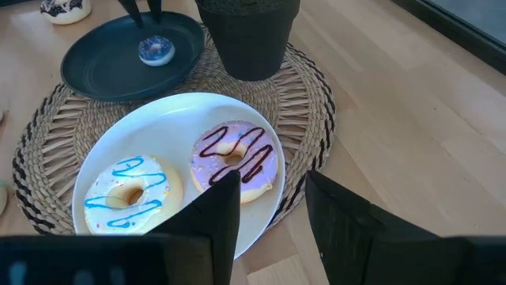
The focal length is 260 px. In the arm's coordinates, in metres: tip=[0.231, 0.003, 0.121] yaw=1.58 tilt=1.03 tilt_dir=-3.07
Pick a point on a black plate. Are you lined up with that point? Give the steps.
Black plate: at (106, 74)
Spot straight below the gripper: (281, 263)
Offset right in the image ≈ -0.225 m
Offset up in the image ≈ 0.238 m
Image right, in the arm's axes = (cos(yaw), sin(yaw)) = (cos(1.58), sin(1.58)) = (-0.009, 1.000)
Image up, in the arm's axes = (-sin(yaw), cos(yaw)) = (-1.000, -0.009)
Move = offset right × image right + offset up × image up = -0.225 × (-0.009, 1.000) + 0.238 × (-1.000, -0.009) = (-0.236, -0.227) m
Target = tip + move = (0.231, 0.003) + (-0.236, -0.227) = (-0.005, -0.224) m
Distance to move = √((-0.236)² + (-0.227)²) = 0.327 m
Lined up (within 0.02 m)? 0.327 ≥ 0.02, so no
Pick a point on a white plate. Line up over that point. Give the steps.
White plate: at (159, 131)
Spot straight below the gripper: (281, 263)
Offset right in the image ≈ -0.130 m
Offset up in the image ≈ 0.137 m
Image right, in the arm's axes = (cos(yaw), sin(yaw)) = (cos(1.58), sin(1.58)) = (-0.009, 1.000)
Image up, in the arm's axes = (-sin(yaw), cos(yaw)) = (-1.000, -0.009)
Move = offset right × image right + offset up × image up = -0.130 × (-0.009, 1.000) + 0.137 × (-1.000, -0.009) = (-0.136, -0.131) m
Target = tip + move = (0.231, 0.003) + (-0.136, -0.131) = (0.095, -0.128) m
Distance to move = √((-0.136)² + (-0.131)²) = 0.189 m
Lined up before moving (within 0.02 m)? 0.189 ≥ 0.02, so no
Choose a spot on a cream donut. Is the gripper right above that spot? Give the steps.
Cream donut: at (134, 195)
Spot straight below the gripper: (281, 263)
Offset right in the image ≈ -0.128 m
Offset up in the image ≈ 0.051 m
Image right, in the arm's axes = (cos(yaw), sin(yaw)) = (cos(1.58), sin(1.58)) = (-0.009, 1.000)
Image up, in the arm's axes = (-sin(yaw), cos(yaw)) = (-1.000, -0.009)
Move = offset right × image right + offset up × image up = -0.128 × (-0.009, 1.000) + 0.051 × (-1.000, -0.009) = (-0.050, -0.128) m
Target = tip + move = (0.231, 0.003) + (-0.050, -0.128) = (0.181, -0.125) m
Distance to move = √((-0.050)² + (-0.128)²) = 0.137 m
Lined up (within 0.02 m)? 0.137 ≥ 0.02, so no
